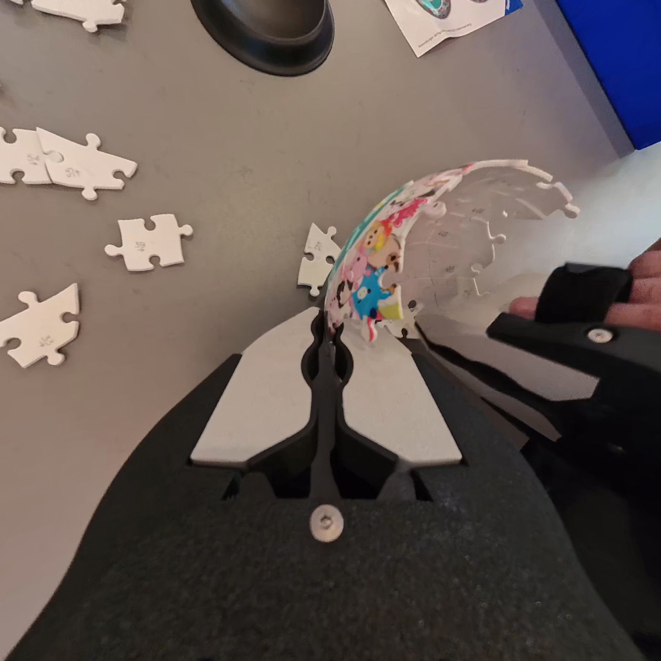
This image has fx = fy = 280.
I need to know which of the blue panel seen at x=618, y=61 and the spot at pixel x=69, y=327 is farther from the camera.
The blue panel seen at x=618, y=61, it's more distant.
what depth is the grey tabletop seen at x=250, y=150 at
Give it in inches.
Close to 7 in.
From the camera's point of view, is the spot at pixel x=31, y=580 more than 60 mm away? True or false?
True.
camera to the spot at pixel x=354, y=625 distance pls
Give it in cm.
The depth is 4 cm.
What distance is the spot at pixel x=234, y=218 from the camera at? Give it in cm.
16 cm, roughly.
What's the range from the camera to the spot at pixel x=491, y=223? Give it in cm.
Roughly 15 cm.
